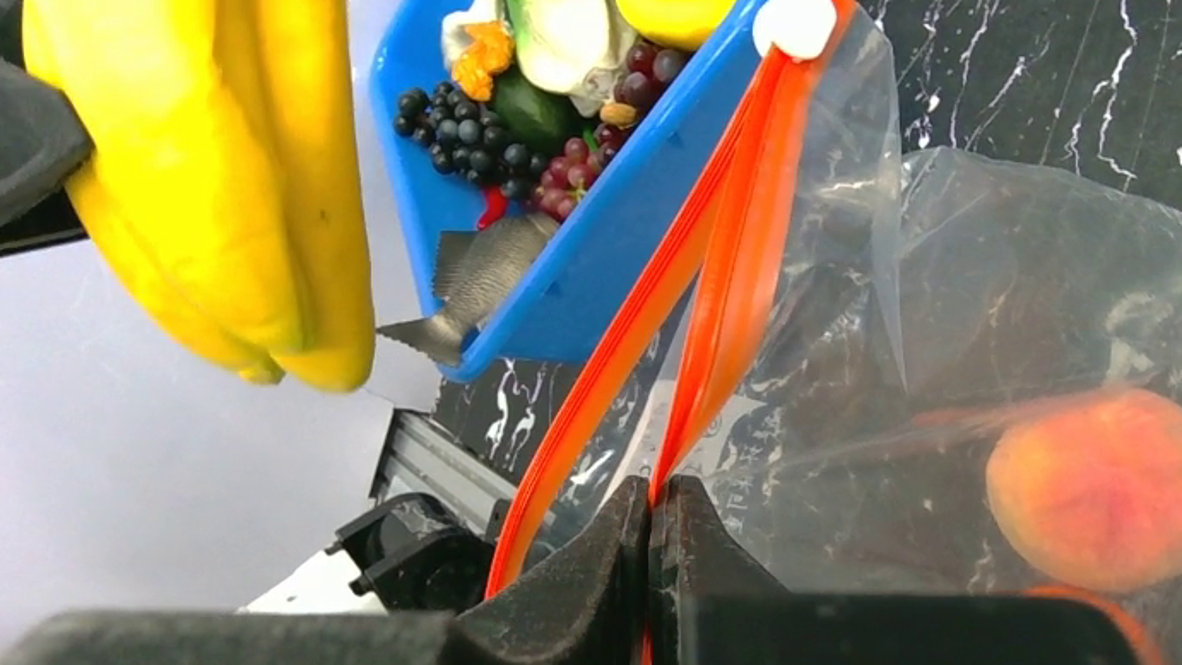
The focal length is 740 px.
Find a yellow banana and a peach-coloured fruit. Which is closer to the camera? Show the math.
Yellow banana: pixel (676, 26), depth ≈ 44.5 cm
Peach-coloured fruit: pixel (1109, 474), depth ≈ 29.3 cm
Compare the depths: 29.3 < 44.5
Closer to the camera: peach-coloured fruit
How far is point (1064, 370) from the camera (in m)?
0.330
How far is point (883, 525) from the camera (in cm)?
37.6
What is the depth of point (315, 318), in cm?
21.5
